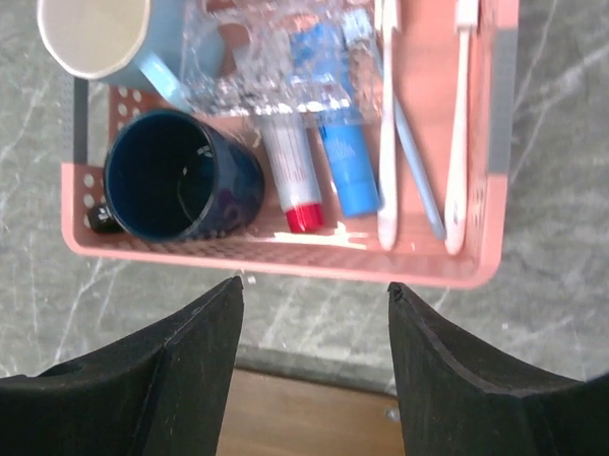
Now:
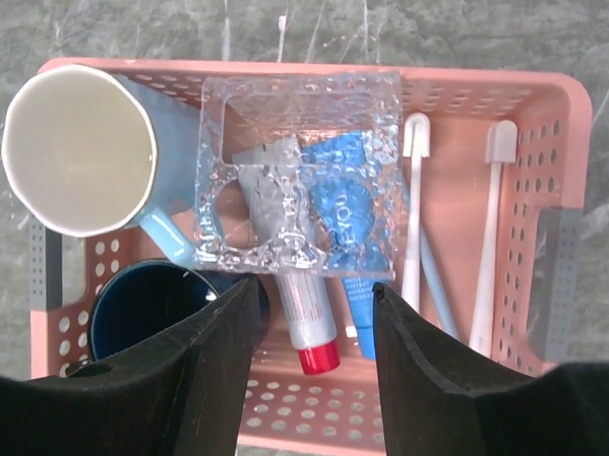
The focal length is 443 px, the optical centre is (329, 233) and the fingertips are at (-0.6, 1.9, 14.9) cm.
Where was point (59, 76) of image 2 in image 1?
out of view
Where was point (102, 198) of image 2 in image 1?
[109, 41]
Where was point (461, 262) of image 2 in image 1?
[434, 129]
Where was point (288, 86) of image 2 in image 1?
out of view
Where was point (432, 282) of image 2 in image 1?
[406, 147]
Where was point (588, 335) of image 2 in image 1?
[563, 198]
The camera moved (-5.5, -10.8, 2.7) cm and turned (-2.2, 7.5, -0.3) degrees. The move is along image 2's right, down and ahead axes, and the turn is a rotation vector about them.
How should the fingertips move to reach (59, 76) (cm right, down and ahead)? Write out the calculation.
Match in image 1: out of view, so can't triangulate
Depth ≈ 20.8 cm
Right of the camera ≈ -12.8 cm
Down from the camera ≈ -7.5 cm
From the fingertips = (right, down, depth) - fingertips = (-12.8, -7.5, 20.8) - (-0.6, 1.9, 14.9) = (-12.2, -9.4, 5.9) cm
Between the fingers? no
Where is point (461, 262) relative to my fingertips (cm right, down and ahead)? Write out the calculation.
Match in image 1: (434, 129)
Lens distortion: small
With the camera's turn undone = (434, 129) rotated by (2.2, -7.5, 0.3) degrees = (376, 114)
Parallax in y = 114 - 262 = -148 px
Pixels from centre = 114 - 233 = -119 px
Depth = (focal length * move down - pixels from centre * move ahead) / parallax = (443 * (-10.8) - (-119) * 2.7) / (-148) = (-4784.4 - (-321.3)) / (-148) = -4463.1 / (-148) = 30.2 cm
Right of the camera = (x - centre x) * depth / focal length = (461 - 329) * 30.2 / 443 = 9.0 cm
Down from the camera = (y - centre y) * depth / focal length = (262 - 233) * 30.2 / 443 = 2.0 cm
From the fingertips = (right, down, depth) - fingertips = (9.0, 2.0, 30.2) - (-0.6, 1.9, 14.9) = (9.6, 0.1, 15.3) cm
Between the fingers? no
